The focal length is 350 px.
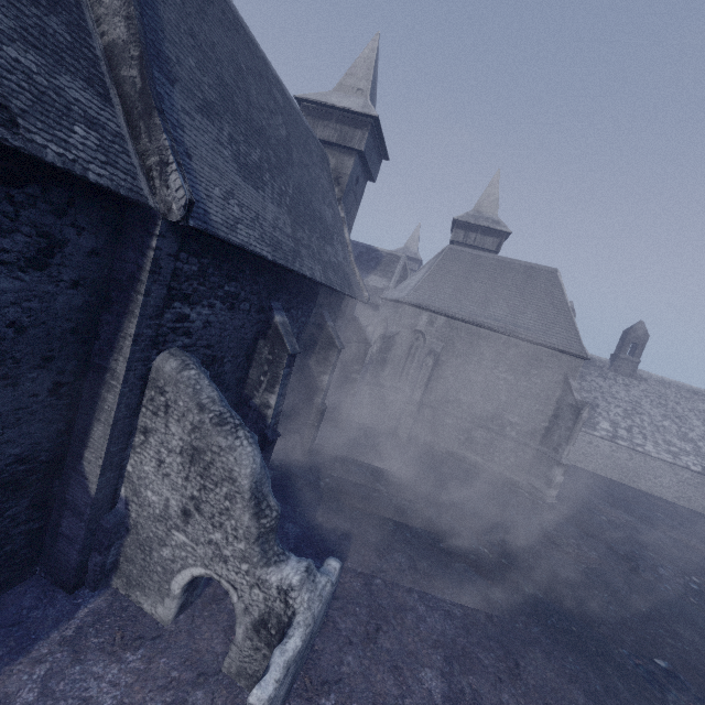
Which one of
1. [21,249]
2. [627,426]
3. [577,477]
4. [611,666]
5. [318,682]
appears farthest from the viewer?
[627,426]

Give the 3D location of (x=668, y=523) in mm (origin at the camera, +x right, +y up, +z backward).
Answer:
(19011, -10319, -21234)

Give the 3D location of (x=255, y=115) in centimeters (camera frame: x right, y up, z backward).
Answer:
(-269, 655, -973)

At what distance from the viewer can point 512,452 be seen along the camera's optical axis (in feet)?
61.8

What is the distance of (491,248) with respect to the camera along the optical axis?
2697 centimetres

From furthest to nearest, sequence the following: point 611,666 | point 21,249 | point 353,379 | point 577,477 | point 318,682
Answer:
point 577,477 > point 353,379 > point 611,666 > point 318,682 > point 21,249

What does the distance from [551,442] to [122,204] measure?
19707 millimetres

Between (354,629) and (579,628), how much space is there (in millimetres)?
6925

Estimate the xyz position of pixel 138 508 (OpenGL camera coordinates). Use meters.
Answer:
(-3.99, -2.90, -6.56)

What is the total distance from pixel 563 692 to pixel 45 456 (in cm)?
1136

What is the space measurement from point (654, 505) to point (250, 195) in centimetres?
3156

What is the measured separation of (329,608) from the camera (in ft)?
25.7

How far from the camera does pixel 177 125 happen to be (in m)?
6.25

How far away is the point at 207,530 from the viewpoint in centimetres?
605

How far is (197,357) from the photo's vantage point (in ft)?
24.6

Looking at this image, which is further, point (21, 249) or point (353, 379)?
point (353, 379)

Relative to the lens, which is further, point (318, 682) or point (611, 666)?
point (611, 666)

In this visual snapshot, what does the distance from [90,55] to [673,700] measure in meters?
17.5

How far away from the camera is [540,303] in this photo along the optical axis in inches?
783

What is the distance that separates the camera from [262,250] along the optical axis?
784cm

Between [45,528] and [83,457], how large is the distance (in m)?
1.62

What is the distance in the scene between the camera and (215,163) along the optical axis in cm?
719

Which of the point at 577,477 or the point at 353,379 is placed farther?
the point at 577,477
